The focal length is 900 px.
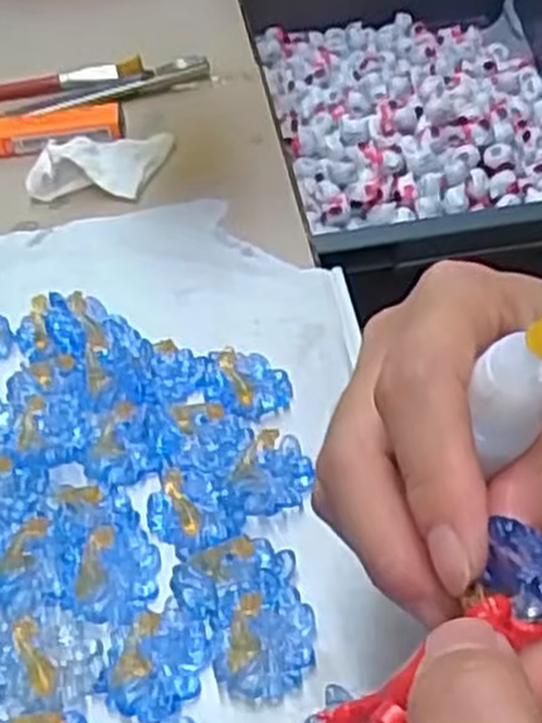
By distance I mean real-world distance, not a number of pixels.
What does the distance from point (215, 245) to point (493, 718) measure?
0.313 metres

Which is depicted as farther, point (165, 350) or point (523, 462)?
point (165, 350)

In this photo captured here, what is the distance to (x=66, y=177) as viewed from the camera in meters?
0.455

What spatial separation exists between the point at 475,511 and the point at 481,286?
5.7 cm

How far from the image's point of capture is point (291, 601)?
0.263 m

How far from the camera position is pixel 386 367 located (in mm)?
184

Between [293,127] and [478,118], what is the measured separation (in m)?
0.170

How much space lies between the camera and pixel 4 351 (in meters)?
0.371

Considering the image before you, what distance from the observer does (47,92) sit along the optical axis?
0.537 metres

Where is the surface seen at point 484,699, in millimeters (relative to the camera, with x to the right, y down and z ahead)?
(32, 50, 126)

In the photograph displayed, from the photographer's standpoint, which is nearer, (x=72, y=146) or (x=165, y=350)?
(x=165, y=350)

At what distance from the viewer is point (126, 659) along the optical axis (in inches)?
10.06

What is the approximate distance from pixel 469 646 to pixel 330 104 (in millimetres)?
824

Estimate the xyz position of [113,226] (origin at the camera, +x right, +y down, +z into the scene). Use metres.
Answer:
(-0.073, -0.060, 0.435)

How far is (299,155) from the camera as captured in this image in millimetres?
852

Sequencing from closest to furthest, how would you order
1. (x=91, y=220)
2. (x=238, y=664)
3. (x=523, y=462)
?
(x=523, y=462)
(x=238, y=664)
(x=91, y=220)

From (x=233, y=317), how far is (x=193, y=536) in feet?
0.386

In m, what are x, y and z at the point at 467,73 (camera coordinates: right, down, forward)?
(0.195, -0.278, 0.954)

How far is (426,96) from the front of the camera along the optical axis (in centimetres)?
84.6

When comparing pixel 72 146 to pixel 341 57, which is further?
pixel 341 57

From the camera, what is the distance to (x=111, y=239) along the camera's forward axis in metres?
0.428

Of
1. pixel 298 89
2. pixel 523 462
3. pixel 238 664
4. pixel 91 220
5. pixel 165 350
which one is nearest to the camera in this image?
pixel 523 462

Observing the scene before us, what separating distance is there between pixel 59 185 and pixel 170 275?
0.303ft
